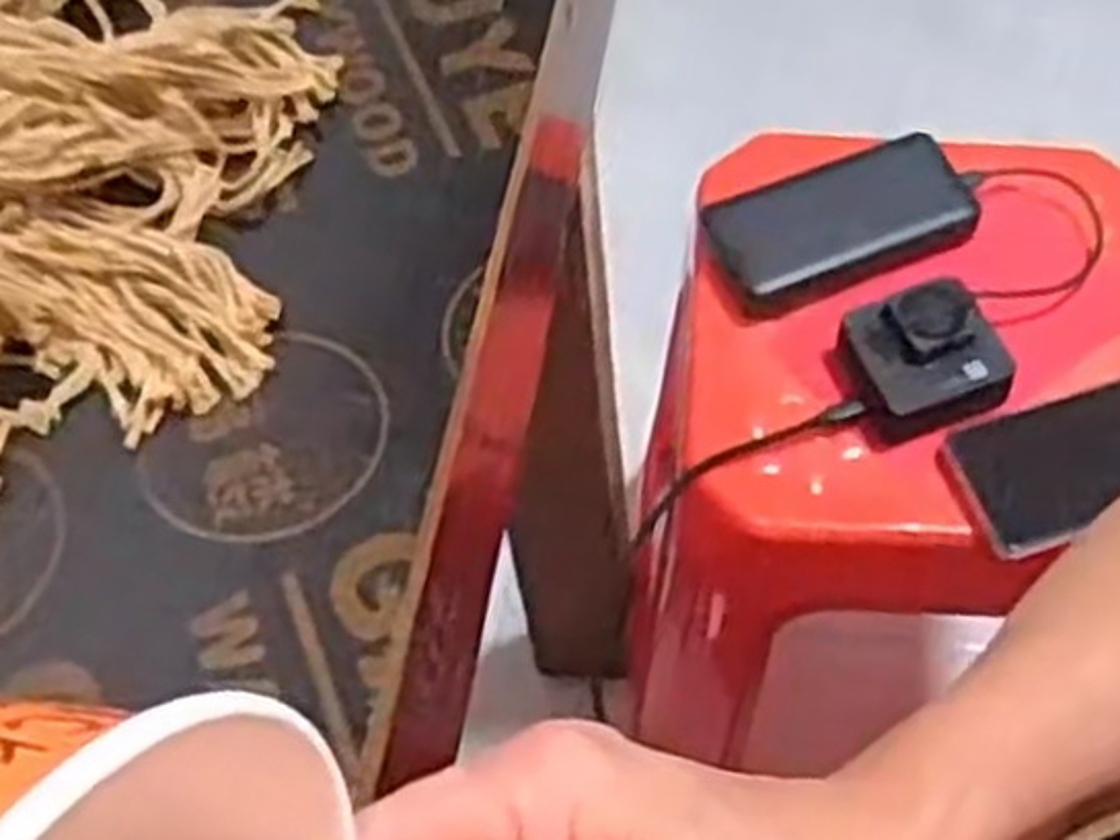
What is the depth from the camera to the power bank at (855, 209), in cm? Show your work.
Edges: (716, 263), (963, 175)
Real size across the line of sight ~ 15.8 cm
Apparent size = sqrt((963 - 716)**2 + (263 - 175)**2) = 262 px
Focal length ~ 1440 px
Distance from the camera = focal length * real size / apparent size = 1440 * 15.8 / 262 = 86.8 cm
